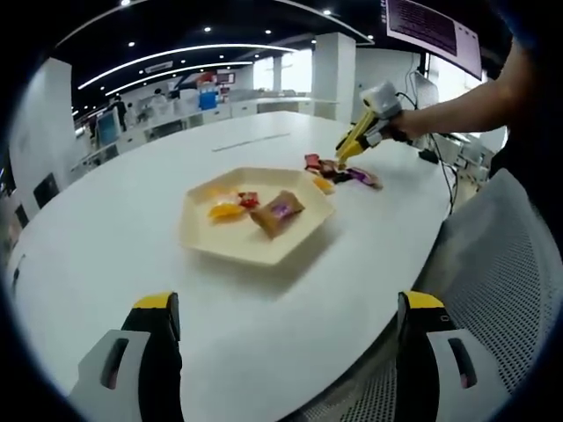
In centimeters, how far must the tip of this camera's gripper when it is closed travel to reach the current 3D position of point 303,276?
7.1

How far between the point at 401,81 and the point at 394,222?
488.2cm

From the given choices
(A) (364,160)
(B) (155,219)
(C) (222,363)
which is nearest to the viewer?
(C) (222,363)

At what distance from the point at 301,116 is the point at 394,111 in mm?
845

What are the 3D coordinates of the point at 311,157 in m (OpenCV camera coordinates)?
(0.056, -0.134, 0.423)

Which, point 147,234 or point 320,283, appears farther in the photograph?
point 147,234

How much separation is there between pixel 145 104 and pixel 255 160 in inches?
233.31

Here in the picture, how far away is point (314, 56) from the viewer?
362.4cm

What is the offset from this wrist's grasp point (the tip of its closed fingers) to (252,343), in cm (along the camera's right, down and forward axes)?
(-2.8, 6.1, 0.8)

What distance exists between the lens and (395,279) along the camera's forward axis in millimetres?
182

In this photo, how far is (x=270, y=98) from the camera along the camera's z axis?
3.088 m

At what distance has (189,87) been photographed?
426.9 cm

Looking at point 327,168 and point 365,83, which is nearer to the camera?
point 327,168

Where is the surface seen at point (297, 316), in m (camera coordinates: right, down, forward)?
(0.009, 0.094, 0.155)

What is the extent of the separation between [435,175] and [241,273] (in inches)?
23.51

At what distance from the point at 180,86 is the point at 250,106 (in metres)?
4.238

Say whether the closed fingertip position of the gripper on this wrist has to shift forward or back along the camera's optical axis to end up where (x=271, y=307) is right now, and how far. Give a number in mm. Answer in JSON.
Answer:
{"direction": "forward", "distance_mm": 38}

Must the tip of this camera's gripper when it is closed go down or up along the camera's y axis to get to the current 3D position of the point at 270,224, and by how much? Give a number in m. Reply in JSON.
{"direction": "up", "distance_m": 0.039}

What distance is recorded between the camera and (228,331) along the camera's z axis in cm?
13.9

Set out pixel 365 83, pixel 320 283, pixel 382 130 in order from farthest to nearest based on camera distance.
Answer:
pixel 365 83 > pixel 382 130 > pixel 320 283

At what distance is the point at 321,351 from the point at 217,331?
0.310ft

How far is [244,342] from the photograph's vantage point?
0.434 ft

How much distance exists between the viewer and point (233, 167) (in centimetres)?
41.4

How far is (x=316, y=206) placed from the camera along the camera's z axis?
26.7 centimetres

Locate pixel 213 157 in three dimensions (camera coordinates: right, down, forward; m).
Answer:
(-0.208, -0.158, 0.473)

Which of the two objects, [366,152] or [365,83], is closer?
[366,152]

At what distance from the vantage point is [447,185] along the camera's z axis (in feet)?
1.264
